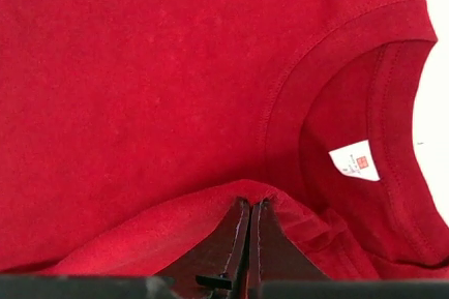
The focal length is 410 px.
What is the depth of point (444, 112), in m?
0.23
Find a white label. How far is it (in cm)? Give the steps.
Position in the image: (354, 160)
Opposite edges: (339, 170), (372, 160)
Apparent size = sqrt((372 - 339)^2 + (170 - 160)^2) = 34 px
Actual size ≈ 2.0 cm
Depth = focal length * actual size / apparent size = 410 * 2.0 / 34 = 24.1 cm
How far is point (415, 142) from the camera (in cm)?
24.2
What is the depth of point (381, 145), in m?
0.24
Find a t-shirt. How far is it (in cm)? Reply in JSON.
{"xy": [149, 67], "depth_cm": 23.4}
